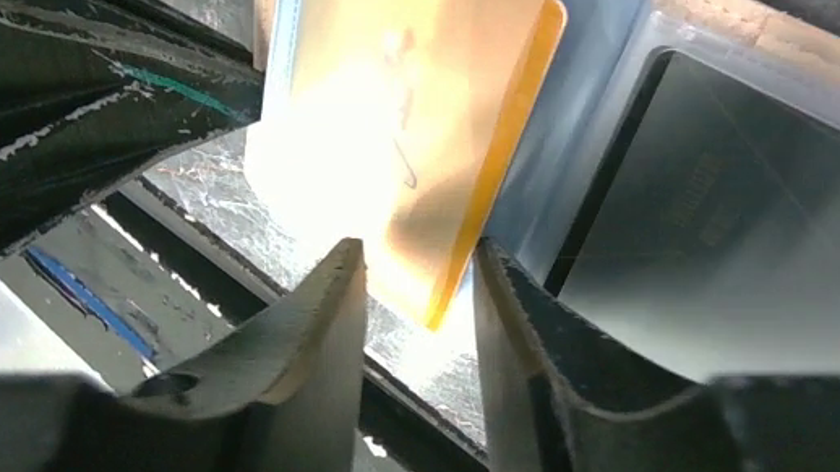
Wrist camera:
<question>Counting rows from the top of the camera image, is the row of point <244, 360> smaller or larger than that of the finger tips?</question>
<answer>larger</answer>
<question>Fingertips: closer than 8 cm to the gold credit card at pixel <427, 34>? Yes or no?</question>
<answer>yes</answer>
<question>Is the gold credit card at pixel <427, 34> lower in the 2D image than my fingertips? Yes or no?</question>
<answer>no</answer>
